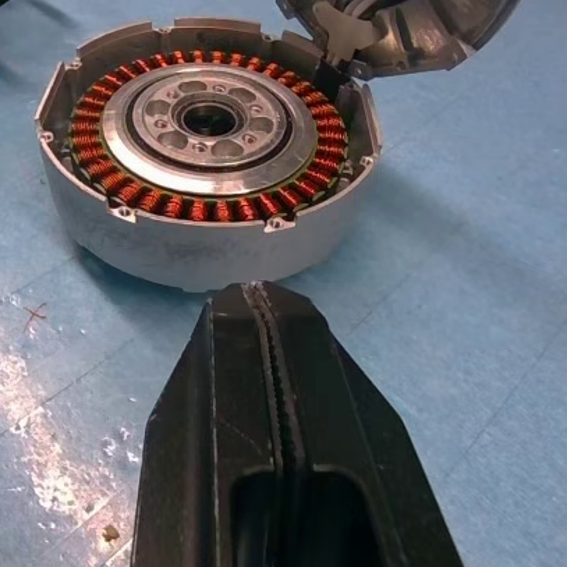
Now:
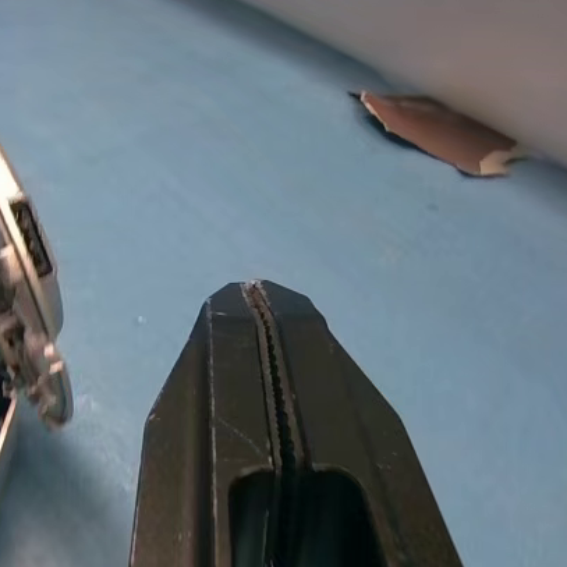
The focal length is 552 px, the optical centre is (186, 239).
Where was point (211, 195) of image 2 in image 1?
out of view
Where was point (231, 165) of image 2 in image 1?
out of view
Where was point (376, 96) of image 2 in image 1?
out of view
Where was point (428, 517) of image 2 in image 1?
on the gripper
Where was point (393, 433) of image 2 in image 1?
on the gripper
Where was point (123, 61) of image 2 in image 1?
out of view
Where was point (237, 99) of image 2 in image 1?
out of view
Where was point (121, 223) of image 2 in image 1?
hidden
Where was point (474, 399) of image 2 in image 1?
out of view
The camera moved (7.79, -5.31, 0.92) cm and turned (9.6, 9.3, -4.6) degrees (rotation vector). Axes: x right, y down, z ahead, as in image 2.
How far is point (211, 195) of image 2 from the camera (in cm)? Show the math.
In image 1: out of view, so can't triangulate
Depth ≈ 34.9 cm
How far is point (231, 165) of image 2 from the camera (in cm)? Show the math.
In image 1: out of view, so can't triangulate
Depth ≈ 38.1 cm
